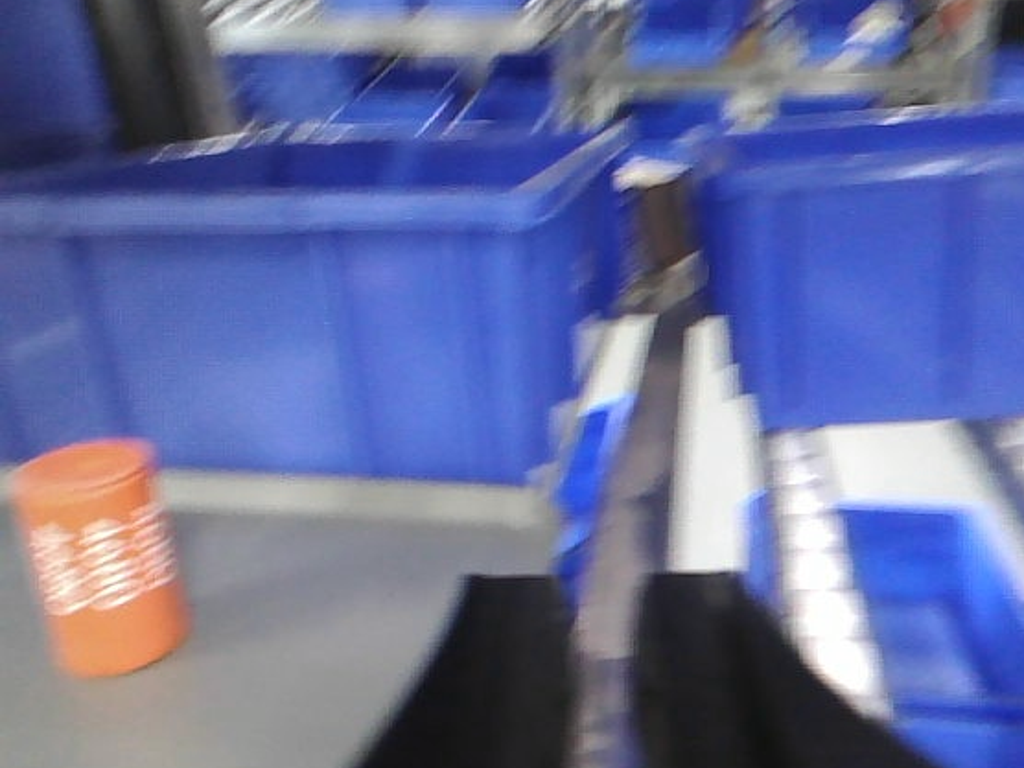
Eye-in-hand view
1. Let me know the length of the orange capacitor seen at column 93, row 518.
8.9 cm
